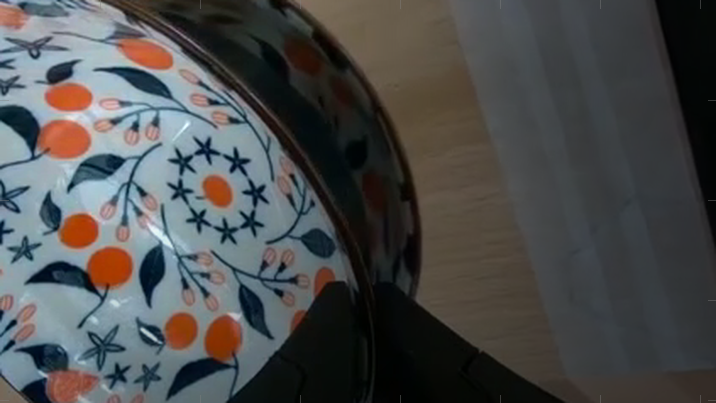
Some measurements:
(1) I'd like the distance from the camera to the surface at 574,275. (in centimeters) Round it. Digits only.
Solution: 17
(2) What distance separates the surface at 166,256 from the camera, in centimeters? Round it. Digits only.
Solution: 16
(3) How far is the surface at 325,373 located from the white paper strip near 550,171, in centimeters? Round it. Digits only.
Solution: 11
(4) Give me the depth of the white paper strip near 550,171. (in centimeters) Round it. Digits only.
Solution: 16
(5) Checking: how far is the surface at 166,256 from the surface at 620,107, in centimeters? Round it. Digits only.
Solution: 13
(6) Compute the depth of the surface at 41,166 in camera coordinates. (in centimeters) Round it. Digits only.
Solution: 15
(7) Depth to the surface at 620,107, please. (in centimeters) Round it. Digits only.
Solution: 15
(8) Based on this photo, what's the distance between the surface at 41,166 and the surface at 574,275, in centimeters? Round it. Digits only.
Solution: 16
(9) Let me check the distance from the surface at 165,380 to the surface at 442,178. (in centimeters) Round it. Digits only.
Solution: 10
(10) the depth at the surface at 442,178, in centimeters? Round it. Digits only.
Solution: 17
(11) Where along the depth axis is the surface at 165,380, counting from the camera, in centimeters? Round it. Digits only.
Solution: 15
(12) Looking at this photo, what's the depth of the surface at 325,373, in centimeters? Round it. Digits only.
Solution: 7
